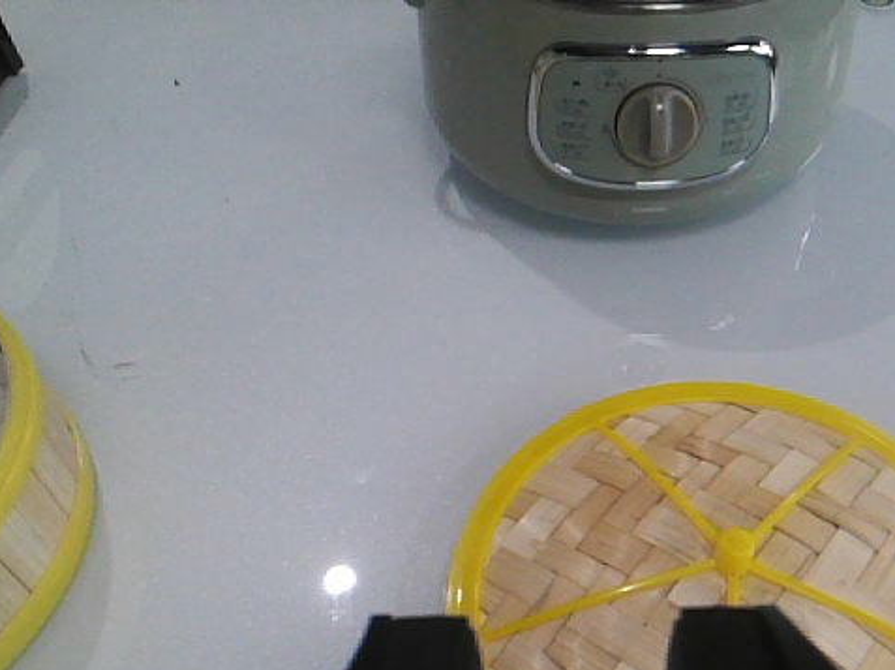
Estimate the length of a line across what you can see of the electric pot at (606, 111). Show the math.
True size ~ 21.9 cm
Opposite edges: (430, 111), (832, 111)
Size in pixels = 832 - 430 = 402 px
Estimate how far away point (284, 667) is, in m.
0.362
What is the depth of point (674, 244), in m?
0.520
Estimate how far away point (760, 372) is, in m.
0.459
